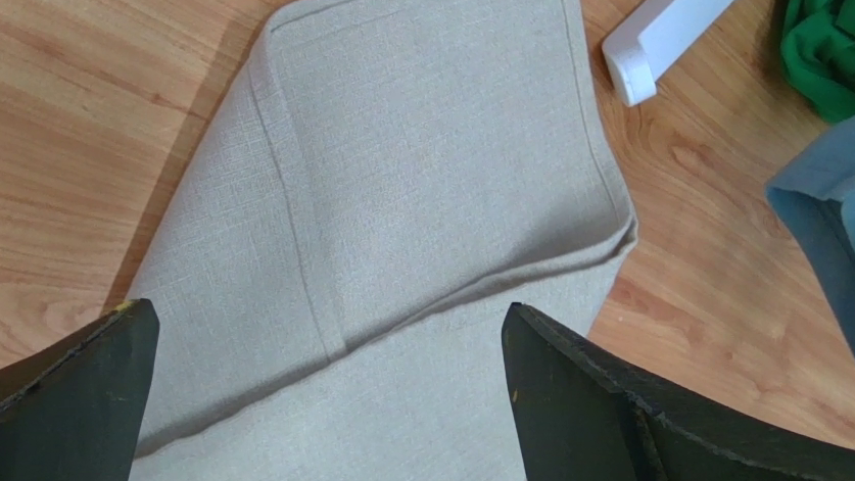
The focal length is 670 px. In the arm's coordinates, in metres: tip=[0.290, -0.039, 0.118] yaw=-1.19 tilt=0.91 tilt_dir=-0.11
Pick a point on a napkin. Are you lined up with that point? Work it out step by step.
Napkin: pixel (436, 121)
Going straight down, the gripper lands at: (180, 261)
Gap right in the image: about 0.118 m
Gap up in the image: about 0.055 m
Image right, in the arm's axes = (cos(yaw), sin(yaw)) = (cos(-1.19), sin(-1.19)) = (0.372, -0.928)
Image up, in the arm's axes = (-sin(yaw), cos(yaw)) = (0.928, 0.372)
Move = gap right * image right + gap up * image up = 0.118 * (0.372, -0.928) + 0.055 * (0.928, 0.372) = (0.095, -0.089) m
Goal = tip + move = (0.290, -0.039) + (0.095, -0.089) = (0.385, -0.128) m
Length of the move = sqrt(0.095^2 + (-0.089)^2) = 0.130 m
Lined up (within 0.02 m)? 0.130 >= 0.02, so no
